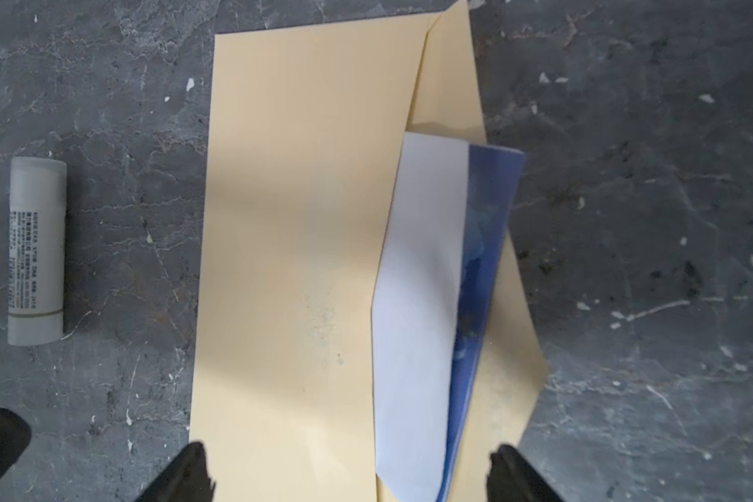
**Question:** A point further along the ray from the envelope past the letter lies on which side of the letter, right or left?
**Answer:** right

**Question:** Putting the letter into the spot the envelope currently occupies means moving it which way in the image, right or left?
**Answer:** left

